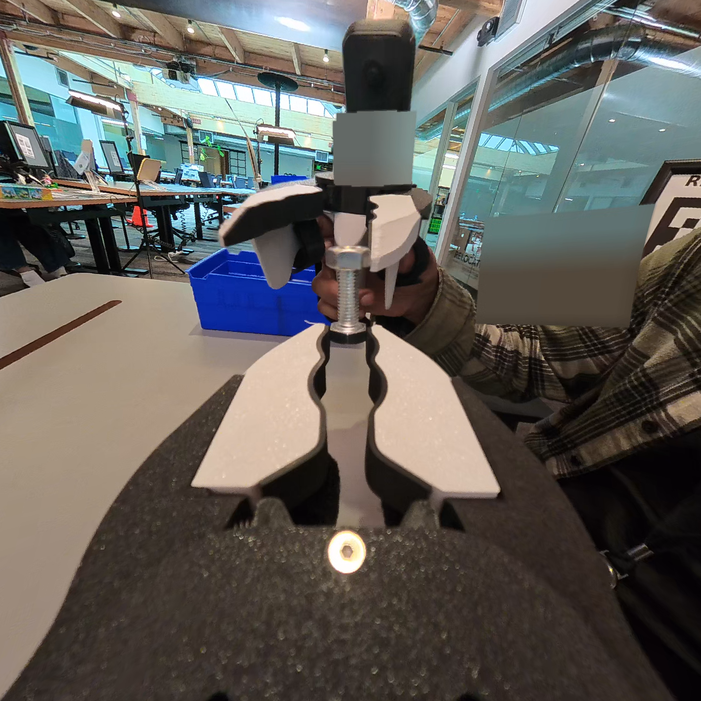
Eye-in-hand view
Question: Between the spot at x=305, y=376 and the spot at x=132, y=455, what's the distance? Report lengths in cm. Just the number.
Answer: 27.1

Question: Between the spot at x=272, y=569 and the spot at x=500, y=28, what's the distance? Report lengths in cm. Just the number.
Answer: 472.0

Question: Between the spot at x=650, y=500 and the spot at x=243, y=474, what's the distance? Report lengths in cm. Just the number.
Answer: 36.9

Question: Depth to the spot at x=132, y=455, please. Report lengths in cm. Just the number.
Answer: 27.0

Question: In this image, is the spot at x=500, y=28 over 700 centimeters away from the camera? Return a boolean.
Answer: false

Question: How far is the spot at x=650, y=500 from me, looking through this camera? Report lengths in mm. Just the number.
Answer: 263

